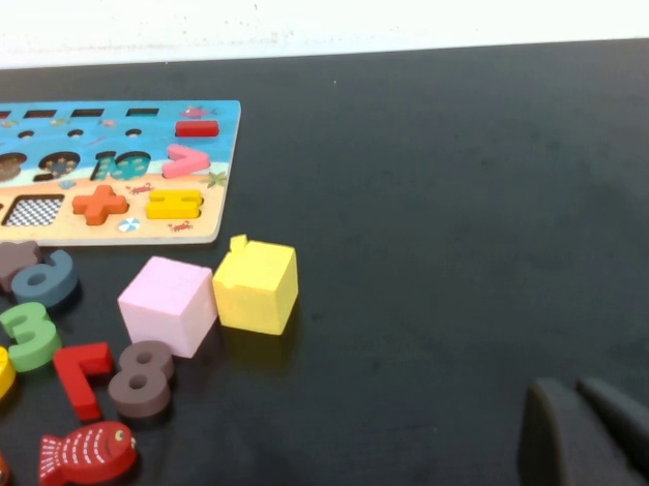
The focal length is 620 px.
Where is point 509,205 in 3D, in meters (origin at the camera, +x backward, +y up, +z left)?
(-0.448, 0.027, -0.131)

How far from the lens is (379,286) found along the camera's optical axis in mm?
384

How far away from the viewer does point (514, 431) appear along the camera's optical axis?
1.007ft

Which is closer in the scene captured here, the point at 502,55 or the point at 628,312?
the point at 628,312

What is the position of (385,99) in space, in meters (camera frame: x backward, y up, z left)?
(-0.563, 0.129, -0.055)

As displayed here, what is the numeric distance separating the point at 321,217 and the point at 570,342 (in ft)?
0.58

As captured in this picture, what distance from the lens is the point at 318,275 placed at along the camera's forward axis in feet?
1.28

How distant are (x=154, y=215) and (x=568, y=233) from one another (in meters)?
0.28

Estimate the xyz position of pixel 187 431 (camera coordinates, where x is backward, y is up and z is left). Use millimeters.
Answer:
(-305, -93, 67)

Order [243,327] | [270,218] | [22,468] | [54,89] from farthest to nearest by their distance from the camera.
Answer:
[54,89]
[270,218]
[243,327]
[22,468]

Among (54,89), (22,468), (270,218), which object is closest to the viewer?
(22,468)

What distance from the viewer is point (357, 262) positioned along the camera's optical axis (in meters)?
0.40

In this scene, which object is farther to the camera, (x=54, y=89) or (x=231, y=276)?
(x=54, y=89)

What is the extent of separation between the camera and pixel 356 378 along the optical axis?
1.085ft

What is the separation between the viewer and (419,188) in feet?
1.52

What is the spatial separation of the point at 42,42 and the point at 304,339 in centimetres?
45.0

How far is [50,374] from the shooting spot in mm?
332

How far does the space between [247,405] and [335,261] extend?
0.391 feet

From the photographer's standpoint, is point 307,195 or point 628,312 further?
point 307,195

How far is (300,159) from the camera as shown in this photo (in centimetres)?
48.8

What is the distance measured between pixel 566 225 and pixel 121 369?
301 mm

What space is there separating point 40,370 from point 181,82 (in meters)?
0.33

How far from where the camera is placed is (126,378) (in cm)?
31.4
